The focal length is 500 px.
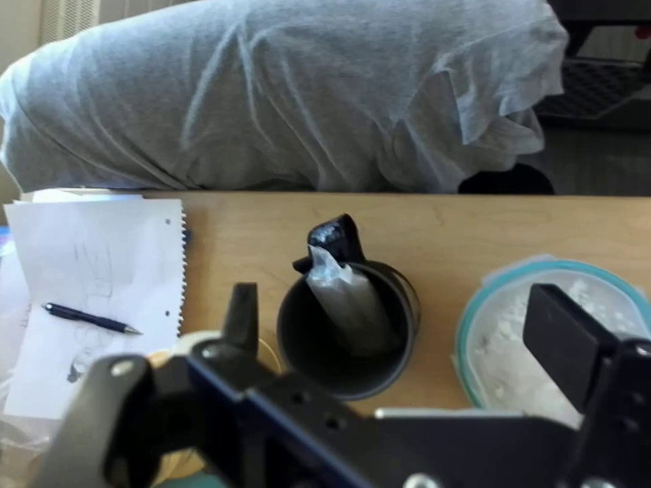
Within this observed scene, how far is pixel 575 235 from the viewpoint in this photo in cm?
50.1

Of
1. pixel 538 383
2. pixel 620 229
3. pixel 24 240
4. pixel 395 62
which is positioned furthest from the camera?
pixel 24 240

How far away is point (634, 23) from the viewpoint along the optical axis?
0.531 m

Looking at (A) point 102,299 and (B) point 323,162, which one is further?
(A) point 102,299

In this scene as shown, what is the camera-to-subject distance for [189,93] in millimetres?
442

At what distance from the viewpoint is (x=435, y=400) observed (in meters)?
0.522

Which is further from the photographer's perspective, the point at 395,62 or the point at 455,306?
the point at 455,306

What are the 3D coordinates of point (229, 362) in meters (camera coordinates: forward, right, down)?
(0.110, -0.021, 0.026)

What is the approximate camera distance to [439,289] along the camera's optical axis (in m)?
0.525

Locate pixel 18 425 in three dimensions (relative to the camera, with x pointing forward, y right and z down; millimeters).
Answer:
(590, -377, 224)

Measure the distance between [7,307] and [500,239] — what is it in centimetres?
59.7

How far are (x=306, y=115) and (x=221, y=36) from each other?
9.9 cm

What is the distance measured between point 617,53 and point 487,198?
0.480 meters

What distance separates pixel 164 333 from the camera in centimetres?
56.2

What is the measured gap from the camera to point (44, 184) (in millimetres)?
535

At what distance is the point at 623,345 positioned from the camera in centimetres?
12.4

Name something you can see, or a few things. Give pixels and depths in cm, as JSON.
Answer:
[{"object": "black mug", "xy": [296, 339], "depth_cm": 40.5}, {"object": "pale white packet", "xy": [352, 308], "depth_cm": 40.7}]

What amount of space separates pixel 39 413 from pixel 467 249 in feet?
1.730
